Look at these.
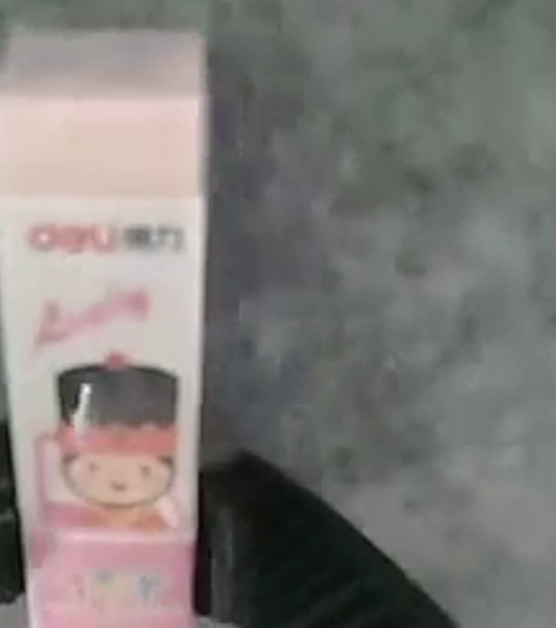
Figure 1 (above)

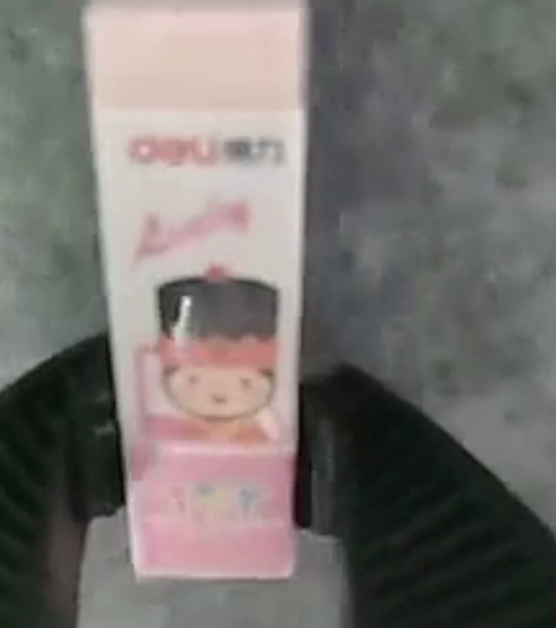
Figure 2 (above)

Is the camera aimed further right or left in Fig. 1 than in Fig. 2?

right

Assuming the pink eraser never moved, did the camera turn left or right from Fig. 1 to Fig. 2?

left

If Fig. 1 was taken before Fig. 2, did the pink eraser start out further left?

yes

